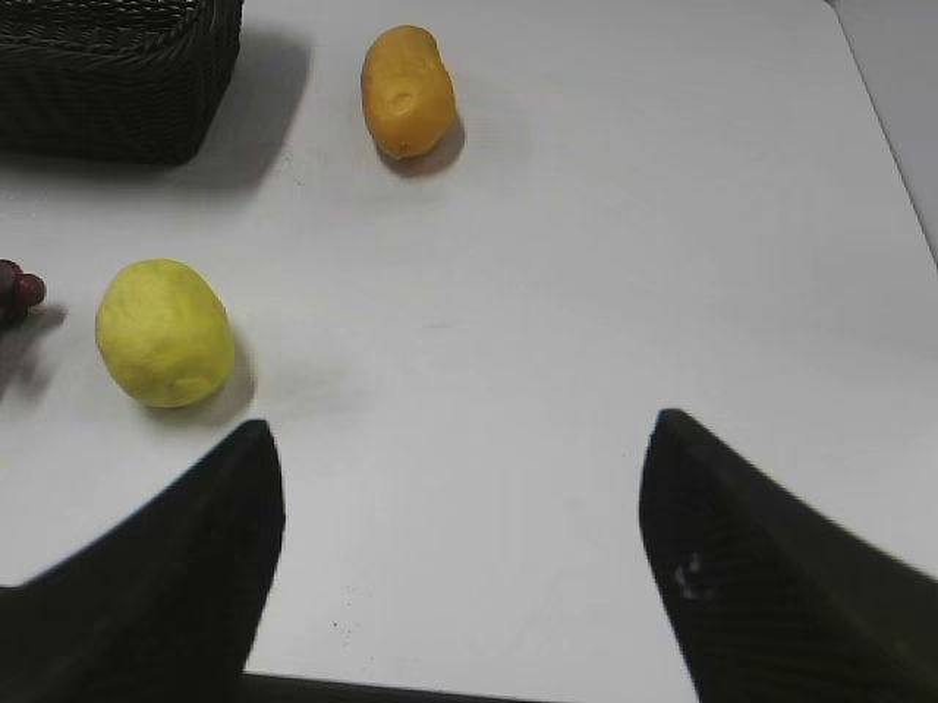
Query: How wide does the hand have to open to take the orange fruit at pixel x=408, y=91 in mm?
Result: ~60 millimeters
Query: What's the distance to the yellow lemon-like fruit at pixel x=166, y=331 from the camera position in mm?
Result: ~333 millimeters
